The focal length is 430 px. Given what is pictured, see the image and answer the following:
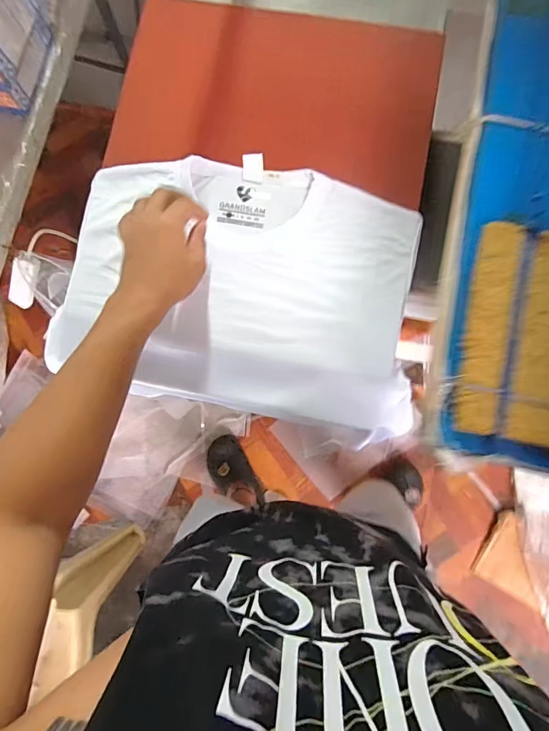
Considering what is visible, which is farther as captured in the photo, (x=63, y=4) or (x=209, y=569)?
(x=63, y=4)

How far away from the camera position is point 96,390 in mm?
349

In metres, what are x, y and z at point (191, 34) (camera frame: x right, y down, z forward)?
(-0.110, -0.436, 0.548)

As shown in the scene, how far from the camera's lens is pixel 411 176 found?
524 mm

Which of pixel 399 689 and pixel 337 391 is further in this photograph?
pixel 337 391

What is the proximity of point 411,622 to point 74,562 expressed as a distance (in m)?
0.981

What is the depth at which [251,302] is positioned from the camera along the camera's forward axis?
50.0 centimetres

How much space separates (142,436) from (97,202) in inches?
38.59

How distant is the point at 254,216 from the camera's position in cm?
51.4

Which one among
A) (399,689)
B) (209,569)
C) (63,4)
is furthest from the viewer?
(63,4)

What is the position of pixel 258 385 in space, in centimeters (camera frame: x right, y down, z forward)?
(-2.0, 2.3, 51.4)

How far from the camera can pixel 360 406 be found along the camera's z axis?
0.507 m

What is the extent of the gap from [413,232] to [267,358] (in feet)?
0.747

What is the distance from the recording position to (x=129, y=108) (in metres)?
0.534

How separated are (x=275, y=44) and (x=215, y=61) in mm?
82

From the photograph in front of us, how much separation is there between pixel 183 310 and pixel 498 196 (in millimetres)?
343

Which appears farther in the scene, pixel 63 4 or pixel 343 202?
pixel 63 4

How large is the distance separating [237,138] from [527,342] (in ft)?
1.365

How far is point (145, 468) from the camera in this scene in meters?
1.379

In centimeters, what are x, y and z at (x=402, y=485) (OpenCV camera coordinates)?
(37.8, 35.5, 129.6)

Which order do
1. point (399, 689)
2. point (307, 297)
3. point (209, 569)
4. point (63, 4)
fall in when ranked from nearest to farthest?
point (399, 689), point (209, 569), point (307, 297), point (63, 4)

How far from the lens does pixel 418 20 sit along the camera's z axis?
1.939 ft

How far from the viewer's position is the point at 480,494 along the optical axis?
1.362 meters
